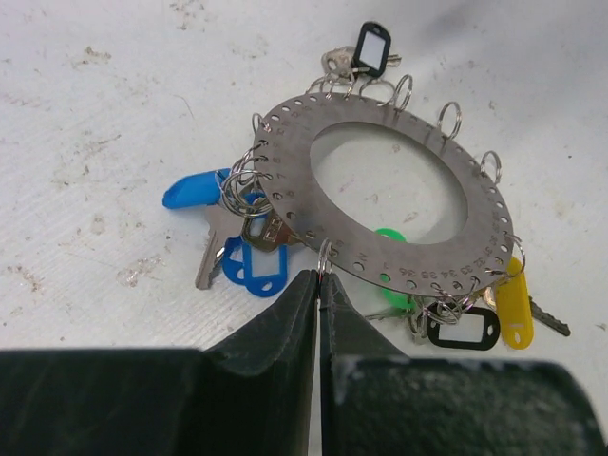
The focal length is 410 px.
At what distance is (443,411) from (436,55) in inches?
11.32

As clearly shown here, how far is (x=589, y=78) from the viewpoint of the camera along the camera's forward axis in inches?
10.97

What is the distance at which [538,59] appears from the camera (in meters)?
0.28

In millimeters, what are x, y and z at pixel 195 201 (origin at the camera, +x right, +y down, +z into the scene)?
(-55, -13, 213)

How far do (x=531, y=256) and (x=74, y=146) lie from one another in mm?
263

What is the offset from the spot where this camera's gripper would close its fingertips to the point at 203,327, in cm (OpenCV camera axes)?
(-5.4, 3.0, 5.4)

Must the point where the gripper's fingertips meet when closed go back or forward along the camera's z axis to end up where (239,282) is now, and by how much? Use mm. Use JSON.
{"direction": "forward", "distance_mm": 62}

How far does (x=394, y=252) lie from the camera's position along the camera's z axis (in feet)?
0.55

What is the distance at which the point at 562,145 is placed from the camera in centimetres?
25.8

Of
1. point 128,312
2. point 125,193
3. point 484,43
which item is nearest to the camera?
point 128,312

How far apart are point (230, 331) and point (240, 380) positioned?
0.552 ft

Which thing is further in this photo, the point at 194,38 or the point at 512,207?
the point at 194,38

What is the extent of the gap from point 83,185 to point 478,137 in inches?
9.09

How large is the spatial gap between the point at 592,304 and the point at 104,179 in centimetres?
28.1

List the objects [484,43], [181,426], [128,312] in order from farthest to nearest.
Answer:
[484,43] → [128,312] → [181,426]

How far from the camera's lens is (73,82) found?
0.24 metres

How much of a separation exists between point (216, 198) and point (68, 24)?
15.2cm

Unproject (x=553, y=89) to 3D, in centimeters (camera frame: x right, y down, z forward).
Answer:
(17.3, -9.6, 27.2)

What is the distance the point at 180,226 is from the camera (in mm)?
220

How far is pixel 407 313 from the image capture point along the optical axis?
21.3 cm

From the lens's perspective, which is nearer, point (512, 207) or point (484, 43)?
point (512, 207)

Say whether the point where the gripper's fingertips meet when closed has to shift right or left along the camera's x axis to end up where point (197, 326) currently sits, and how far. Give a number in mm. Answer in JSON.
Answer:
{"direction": "left", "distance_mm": 58}

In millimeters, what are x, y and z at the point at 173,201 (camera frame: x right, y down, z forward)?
(-67, -13, 216)

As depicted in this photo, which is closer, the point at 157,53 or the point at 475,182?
the point at 475,182

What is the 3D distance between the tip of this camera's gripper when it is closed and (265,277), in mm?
69

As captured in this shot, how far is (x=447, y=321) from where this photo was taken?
0.20 metres

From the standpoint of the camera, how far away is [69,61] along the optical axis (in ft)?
0.81
